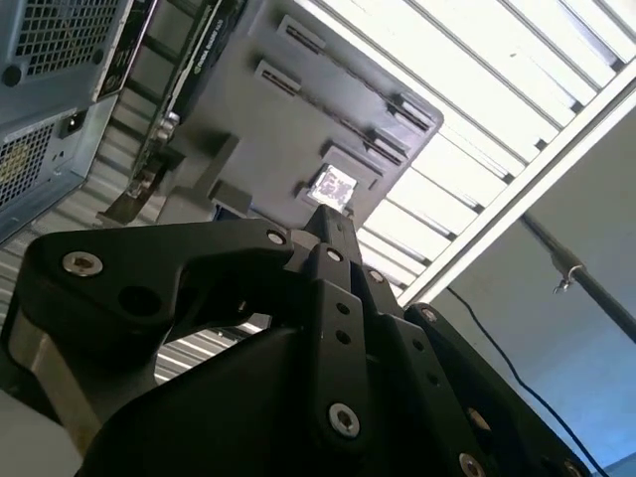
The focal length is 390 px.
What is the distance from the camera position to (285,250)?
0.109m

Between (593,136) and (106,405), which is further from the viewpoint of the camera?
(593,136)

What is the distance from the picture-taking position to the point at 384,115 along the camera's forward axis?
0.336m

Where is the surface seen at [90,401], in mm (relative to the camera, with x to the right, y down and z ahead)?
(-35, 26, 60)

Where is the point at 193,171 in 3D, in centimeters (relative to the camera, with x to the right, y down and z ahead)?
(-11.6, -6.2, 36.6)

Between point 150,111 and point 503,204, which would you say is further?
point 503,204

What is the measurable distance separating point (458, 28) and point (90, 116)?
0.313 meters

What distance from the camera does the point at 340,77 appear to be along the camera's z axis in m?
0.320

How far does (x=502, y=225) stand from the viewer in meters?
0.402

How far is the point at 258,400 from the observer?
0.067m

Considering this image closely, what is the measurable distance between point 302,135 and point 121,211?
0.527 ft

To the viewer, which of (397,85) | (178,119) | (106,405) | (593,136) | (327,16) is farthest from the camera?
(593,136)

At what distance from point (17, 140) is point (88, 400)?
263mm

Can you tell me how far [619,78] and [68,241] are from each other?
1.368ft

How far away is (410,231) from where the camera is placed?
1.340 feet

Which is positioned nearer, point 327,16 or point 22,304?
point 22,304

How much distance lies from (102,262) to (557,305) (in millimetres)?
1261

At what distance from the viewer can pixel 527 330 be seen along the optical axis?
1.162 meters

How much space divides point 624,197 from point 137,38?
2.614 feet

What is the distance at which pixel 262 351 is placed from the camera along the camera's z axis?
0.258 ft

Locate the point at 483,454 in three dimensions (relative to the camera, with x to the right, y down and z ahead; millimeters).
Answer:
(29, 38, 68)

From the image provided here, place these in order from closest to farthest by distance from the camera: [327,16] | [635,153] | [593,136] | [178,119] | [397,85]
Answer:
[178,119] → [327,16] → [397,85] → [593,136] → [635,153]

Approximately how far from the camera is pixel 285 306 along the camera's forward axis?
0.354 ft
